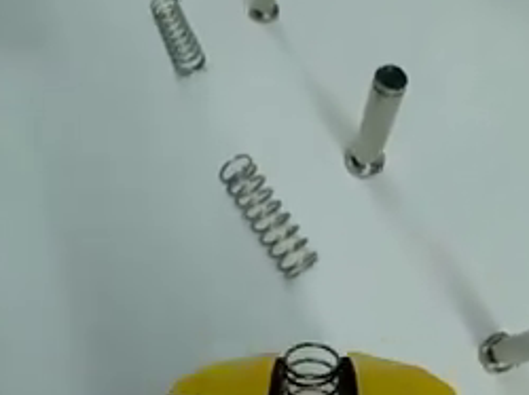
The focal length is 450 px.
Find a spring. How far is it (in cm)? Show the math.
Pixel: (286, 246)
Endpoints: (228, 160), (304, 270)
Apparent span = sqrt((304 - 228)^2 + (270 - 160)^2) = 134 px
Real span: about 5.7 cm
Depth = focal length * real span / apparent span = 450 * 5.7 / 134 = 19.1 cm
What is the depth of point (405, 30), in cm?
23.5
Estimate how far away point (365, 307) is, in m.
0.163
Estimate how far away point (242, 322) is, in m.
0.159
